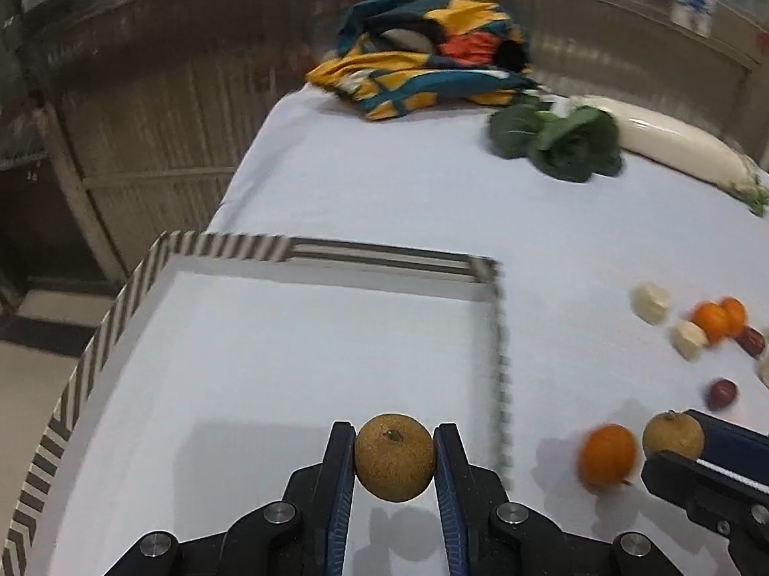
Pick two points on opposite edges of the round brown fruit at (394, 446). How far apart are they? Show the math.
Real size ≈ 2.5 cm
Endpoints: (394, 413), (394, 501)
Size in the image = 501 − 413 = 88 px
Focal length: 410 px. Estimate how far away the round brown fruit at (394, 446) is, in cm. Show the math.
Depth = focal length × real size / size in the image = 410 × 2.5 / 88 = 11.6 cm
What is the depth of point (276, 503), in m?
0.082
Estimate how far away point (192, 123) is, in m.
0.669
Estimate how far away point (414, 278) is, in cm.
25.2
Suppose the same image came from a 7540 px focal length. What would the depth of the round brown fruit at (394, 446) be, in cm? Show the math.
Depth = focal length × real size / size in the image = 7540 × 2.5 / 88 = 214.2 cm
